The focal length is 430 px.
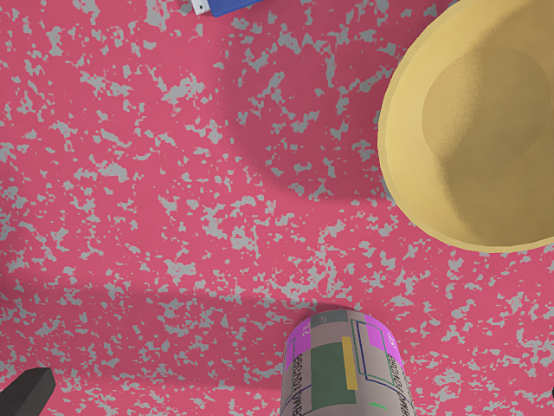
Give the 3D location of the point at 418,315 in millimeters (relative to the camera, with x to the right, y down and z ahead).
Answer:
(79, 60, 241)

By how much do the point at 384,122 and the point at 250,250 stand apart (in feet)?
0.34

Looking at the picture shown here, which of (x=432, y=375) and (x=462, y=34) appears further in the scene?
(x=432, y=375)

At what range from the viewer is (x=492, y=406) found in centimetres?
26.3

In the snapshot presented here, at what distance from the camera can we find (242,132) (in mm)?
207

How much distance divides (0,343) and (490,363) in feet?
0.98

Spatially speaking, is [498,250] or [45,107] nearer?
[498,250]

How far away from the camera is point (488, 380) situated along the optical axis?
0.26 metres

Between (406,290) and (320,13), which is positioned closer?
(320,13)

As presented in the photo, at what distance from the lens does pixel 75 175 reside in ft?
0.73

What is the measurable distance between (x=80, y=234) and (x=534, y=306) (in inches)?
9.86

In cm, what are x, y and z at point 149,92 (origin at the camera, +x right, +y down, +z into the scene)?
(-6.0, -5.4, 20.2)

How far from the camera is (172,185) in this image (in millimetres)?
220

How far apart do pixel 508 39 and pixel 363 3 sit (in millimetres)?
62

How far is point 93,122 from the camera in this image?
21.0 centimetres

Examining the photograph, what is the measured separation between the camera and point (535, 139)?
0.642 feet

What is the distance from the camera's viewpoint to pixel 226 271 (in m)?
0.24

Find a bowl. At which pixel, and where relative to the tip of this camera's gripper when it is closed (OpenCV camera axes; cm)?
[475, 126], offset (8.6, -7.4, 10.1)
